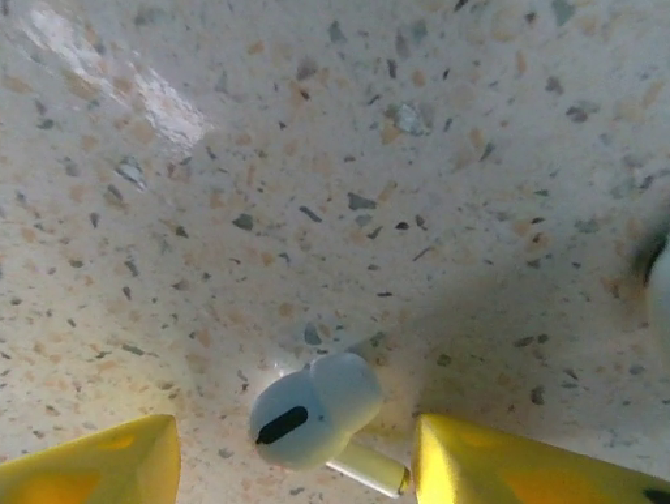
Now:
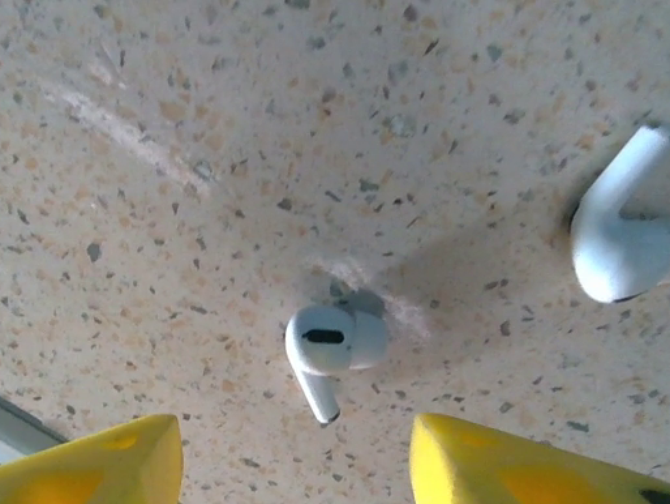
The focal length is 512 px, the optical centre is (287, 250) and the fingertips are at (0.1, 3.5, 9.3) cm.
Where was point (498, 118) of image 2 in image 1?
[558, 112]
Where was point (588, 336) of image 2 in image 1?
[650, 410]
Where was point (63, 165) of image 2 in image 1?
out of view
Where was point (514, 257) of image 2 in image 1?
[560, 307]
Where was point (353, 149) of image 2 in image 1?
[341, 150]
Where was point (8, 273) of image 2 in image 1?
out of view
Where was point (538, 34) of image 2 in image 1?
out of view
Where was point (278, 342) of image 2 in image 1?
[236, 395]
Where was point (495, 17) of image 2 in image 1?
out of view
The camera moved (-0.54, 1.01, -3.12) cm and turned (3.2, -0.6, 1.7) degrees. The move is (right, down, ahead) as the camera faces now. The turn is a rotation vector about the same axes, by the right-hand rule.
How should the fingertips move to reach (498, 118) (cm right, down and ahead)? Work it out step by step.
In image 1: (558, 112)
Lens distortion: small
Corrected for the turn = (558, 112) rotated by (-3.2, 0.6, -1.7) degrees = (557, 134)
Parallax in x = 557 - 498 = 59 px
Pixels from centre = 557 - 287 = 270 px
Depth = (focal length * move right - pixels from centre * move ahead) / parallax = (512 * (-0.54) - 270 * (-3.12)) / 59 = (-276.48 - (-842.4)) / 59 = 565.92 / 59 = 9.6 cm
Right of the camera = (x - centre x) * depth / focal length = (498 - 287) * 9.6 / 512 = 4.0 cm
Down from the camera = (y - centre y) * depth / focal length = (118 - 250) * 9.6 / 512 = -2.5 cm
Offset = (right, down, depth) - fingertips = (4.0, -2.5, 9.6) - (0.1, 3.5, 9.3) = (3.9, -6.0, 0.3) cm
Between the fingers? no
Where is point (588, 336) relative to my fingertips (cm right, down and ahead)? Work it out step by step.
In image 1: (650, 410)
Lens distortion: small
Corrected for the turn = (650, 410) rotated by (-3.2, 0.6, -1.7) degrees = (670, 432)
Parallax in y = 432 - 336 = 96 px
Pixels from centre = 432 - 250 = 182 px
Depth = (focal length * move down - pixels from centre * move ahead) / parallax = (512 * 1.01 - 182 * (-3.12)) / 96 = (517.12 - (-567.84)) / 96 = 1084.96 / 96 = 11.3 cm
Right of the camera = (x - centre x) * depth / focal length = (588 - 287) * 11.3 / 512 = 6.6 cm
Down from the camera = (y - centre y) * depth / focal length = (336 - 250) * 11.3 / 512 = 1.9 cm
Offset = (right, down, depth) - fingertips = (6.6, 1.9, 11.3) - (0.1, 3.5, 9.3) = (6.5, -1.6, 2.0) cm
Between the fingers? no
